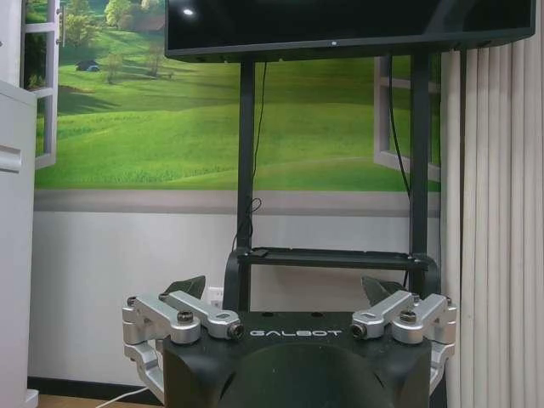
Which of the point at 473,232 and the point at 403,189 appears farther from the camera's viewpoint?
the point at 403,189

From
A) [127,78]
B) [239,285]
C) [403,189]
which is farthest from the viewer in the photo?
[127,78]

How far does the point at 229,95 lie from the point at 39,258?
941 mm

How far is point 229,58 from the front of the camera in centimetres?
96.7

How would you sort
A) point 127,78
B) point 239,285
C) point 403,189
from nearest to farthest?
point 239,285
point 403,189
point 127,78

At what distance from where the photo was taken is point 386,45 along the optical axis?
2.838 feet

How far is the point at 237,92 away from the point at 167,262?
652mm

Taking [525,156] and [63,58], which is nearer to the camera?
[525,156]

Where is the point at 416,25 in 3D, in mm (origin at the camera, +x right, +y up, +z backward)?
(381, 467, -847)

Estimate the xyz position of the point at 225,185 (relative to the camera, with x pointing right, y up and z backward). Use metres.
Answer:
(-0.147, 0.073, -1.166)

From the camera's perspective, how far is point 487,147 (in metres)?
0.930

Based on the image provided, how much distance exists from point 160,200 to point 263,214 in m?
0.376

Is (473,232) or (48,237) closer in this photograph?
(473,232)

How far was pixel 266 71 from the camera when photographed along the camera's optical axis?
3.780 ft

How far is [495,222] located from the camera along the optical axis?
92.1 centimetres

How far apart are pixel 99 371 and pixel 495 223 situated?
4.620 ft

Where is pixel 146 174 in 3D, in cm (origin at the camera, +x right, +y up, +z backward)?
(-43.8, 11.6, -120.2)

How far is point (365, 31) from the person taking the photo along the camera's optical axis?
34.07 inches

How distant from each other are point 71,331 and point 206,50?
1.108 m

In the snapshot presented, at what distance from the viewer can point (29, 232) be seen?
3.355 feet

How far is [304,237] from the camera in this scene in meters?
1.132

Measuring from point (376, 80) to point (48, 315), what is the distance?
4.789 ft

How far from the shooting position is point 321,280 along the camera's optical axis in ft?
3.692
